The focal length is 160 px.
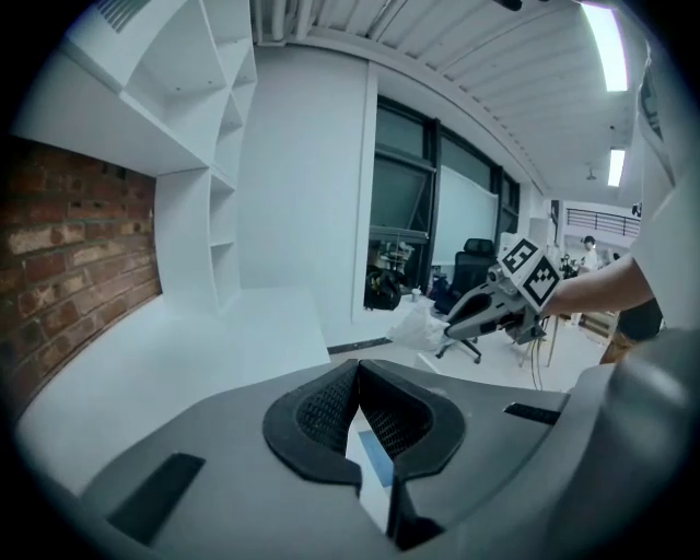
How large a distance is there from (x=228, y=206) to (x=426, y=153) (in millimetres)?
2108

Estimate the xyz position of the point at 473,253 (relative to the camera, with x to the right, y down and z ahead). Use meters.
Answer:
(1.360, -0.297, 1.638)

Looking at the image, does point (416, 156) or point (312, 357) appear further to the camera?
point (416, 156)

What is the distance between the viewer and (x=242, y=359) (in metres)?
0.326

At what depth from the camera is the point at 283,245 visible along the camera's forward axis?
1038mm

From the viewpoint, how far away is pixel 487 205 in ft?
6.961

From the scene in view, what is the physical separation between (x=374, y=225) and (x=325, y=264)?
27.44 inches

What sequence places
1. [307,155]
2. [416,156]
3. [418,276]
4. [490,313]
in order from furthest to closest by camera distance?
[418,276] > [416,156] > [307,155] > [490,313]

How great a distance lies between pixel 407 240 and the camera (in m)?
1.711

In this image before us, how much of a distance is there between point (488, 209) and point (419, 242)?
5.491ft

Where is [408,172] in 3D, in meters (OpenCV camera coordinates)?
(0.601, -1.181, 1.587)

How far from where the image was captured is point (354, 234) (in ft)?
3.977

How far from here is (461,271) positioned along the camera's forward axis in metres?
1.702

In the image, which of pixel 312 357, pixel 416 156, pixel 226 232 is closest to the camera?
pixel 312 357

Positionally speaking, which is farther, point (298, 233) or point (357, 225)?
point (357, 225)

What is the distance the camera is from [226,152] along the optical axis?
533 millimetres

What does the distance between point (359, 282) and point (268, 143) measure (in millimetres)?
1195

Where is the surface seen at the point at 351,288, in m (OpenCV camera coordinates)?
(-0.018, 0.073, 1.321)

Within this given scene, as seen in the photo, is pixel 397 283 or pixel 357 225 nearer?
pixel 357 225

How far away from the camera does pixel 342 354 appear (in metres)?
1.388

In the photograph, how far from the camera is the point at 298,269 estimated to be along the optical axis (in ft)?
3.657

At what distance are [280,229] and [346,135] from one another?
83.8 cm

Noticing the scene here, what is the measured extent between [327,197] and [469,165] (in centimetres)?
237.2
